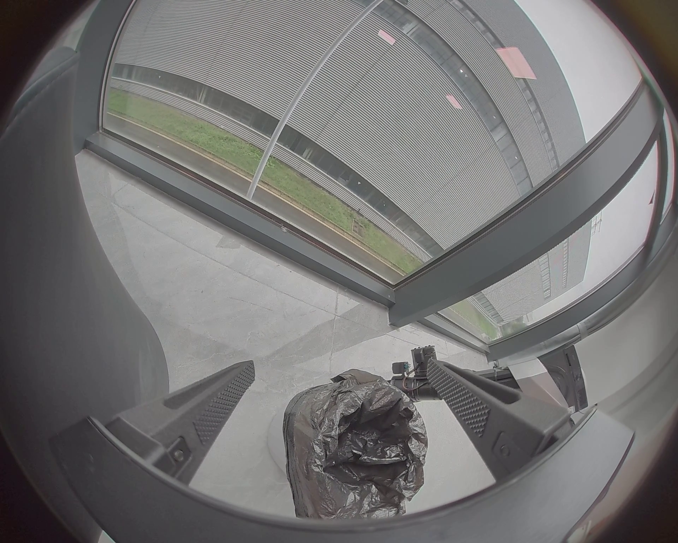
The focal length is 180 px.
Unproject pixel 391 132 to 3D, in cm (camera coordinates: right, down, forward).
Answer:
(12.3, -33.0, 35.8)

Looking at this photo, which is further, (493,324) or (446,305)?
(493,324)

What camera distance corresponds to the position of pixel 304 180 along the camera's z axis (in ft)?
1.552

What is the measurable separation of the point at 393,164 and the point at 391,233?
227 millimetres

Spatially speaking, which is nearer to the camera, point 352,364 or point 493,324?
point 352,364

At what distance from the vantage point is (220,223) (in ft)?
1.586

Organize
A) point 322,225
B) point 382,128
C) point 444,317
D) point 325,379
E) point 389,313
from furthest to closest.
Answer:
point 444,317
point 389,313
point 322,225
point 325,379
point 382,128

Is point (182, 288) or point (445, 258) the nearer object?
point (182, 288)

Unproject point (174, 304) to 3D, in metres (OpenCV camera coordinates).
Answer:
(-0.362, 0.070, 0.317)

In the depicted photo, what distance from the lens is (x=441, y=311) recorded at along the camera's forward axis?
95.7 centimetres

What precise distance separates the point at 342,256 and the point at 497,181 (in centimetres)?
56.8

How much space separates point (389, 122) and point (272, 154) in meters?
0.303

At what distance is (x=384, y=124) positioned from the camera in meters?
0.345

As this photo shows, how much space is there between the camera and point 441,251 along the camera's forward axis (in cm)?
62.5

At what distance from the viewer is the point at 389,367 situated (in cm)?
60.5

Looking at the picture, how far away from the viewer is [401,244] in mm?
620

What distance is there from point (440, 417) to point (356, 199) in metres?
0.960

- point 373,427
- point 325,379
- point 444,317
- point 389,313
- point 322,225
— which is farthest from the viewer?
point 444,317

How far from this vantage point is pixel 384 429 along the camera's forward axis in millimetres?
269

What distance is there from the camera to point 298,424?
0.594 feet

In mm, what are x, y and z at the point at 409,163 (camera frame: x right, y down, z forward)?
(183, -280, 412)

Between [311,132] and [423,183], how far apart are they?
1.055ft

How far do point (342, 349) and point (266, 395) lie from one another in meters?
0.258
